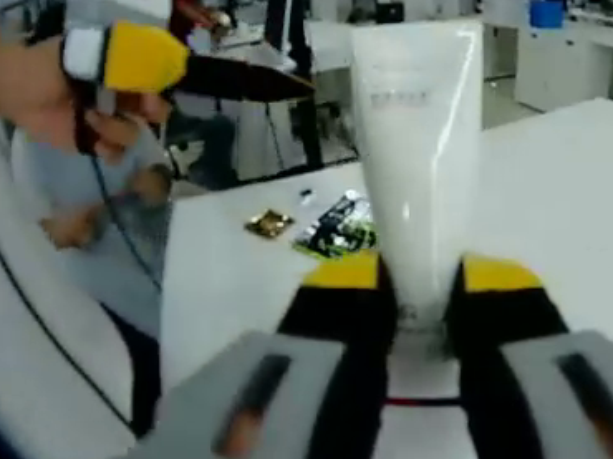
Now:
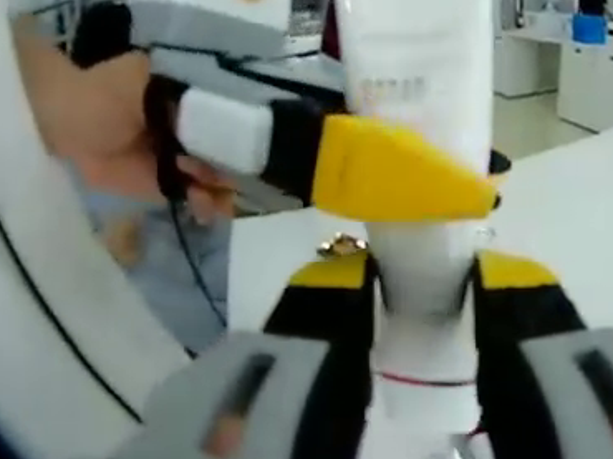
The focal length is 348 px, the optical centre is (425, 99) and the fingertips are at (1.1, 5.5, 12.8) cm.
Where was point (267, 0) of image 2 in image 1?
out of view
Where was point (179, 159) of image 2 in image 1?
[89, 116]
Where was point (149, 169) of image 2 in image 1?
[69, 128]
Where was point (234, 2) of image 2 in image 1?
out of view
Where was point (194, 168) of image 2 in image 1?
[100, 132]
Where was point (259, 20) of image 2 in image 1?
[150, 8]
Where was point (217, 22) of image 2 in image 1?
[122, 9]
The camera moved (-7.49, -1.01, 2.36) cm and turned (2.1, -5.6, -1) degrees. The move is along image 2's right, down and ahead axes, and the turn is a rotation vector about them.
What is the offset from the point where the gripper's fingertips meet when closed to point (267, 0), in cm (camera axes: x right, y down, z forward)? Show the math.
In image 1: out of view, so can't triangulate
Estimated depth: about 15.7 cm
Right of the camera: about -7.9 cm
Down from the camera: about -4.9 cm
From the fingertips = (right, down, depth) - fingertips = (-7.9, -4.9, 15.7) - (1.1, 5.5, 12.8) = (-9.0, -10.4, 2.9) cm
Between the fingers? no
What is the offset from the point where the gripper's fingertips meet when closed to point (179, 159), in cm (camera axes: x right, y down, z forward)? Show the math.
In image 1: (89, 116)
Lens distortion: too large to triangulate
Estimated depth: about 13.3 cm
Right of the camera: about -11.6 cm
Down from the camera: about 2.9 cm
From the fingertips = (right, down, depth) - fingertips = (-11.6, 2.9, 13.3) - (1.1, 5.5, 12.8) = (-12.7, -2.6, 0.5) cm
Between the fingers? no
